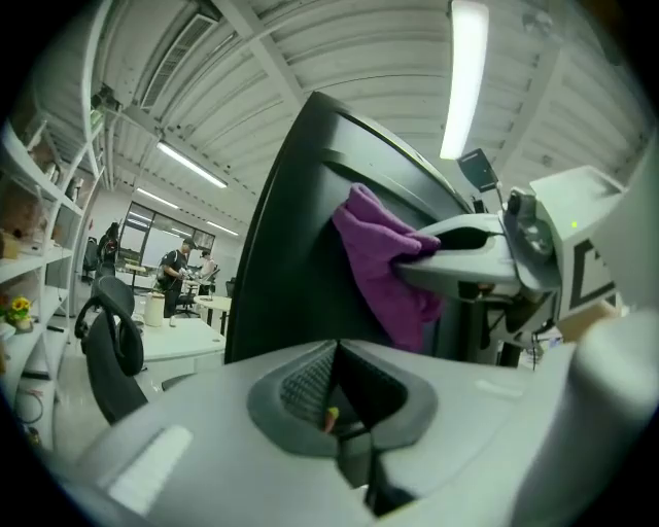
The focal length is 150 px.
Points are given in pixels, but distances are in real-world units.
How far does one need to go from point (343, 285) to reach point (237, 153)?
2692 mm

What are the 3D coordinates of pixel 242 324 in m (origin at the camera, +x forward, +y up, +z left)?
(0.132, -0.059, 0.087)

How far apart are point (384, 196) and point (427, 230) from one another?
3.61 inches

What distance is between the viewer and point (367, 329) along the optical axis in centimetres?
17.4

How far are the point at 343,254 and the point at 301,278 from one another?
54 mm

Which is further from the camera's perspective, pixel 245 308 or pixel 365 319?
pixel 365 319

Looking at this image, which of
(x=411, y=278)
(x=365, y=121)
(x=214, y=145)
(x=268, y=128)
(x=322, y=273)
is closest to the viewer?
(x=411, y=278)

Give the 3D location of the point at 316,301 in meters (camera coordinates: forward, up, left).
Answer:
(0.158, -0.039, 0.017)

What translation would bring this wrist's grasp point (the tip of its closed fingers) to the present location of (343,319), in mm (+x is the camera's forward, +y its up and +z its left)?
(56, -8, -4)

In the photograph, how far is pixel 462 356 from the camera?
25.5 centimetres

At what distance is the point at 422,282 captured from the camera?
0.407ft

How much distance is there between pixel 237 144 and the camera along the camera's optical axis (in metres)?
1.616

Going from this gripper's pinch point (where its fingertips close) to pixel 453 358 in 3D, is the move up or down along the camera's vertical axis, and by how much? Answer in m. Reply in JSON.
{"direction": "down", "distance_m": 0.153}

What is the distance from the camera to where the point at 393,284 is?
5.91 inches

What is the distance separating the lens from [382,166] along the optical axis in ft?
0.742

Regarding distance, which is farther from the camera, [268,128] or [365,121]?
[268,128]

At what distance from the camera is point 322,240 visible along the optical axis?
0.549ft

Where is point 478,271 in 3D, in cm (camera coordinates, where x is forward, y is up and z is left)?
(8.5, -0.5, -10.1)

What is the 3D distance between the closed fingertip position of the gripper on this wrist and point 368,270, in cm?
6.7

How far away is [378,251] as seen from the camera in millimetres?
132

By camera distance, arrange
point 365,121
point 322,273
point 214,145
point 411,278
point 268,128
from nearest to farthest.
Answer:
point 411,278 < point 322,273 < point 365,121 < point 268,128 < point 214,145

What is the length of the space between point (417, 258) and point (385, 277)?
37 millimetres

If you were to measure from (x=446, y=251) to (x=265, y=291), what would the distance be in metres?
0.168

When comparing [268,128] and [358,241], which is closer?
[358,241]

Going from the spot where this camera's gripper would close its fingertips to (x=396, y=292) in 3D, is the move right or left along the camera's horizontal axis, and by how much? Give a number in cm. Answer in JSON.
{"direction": "right", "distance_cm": 5.7}

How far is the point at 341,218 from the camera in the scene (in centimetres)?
14.2

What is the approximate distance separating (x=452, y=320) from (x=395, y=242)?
270 mm
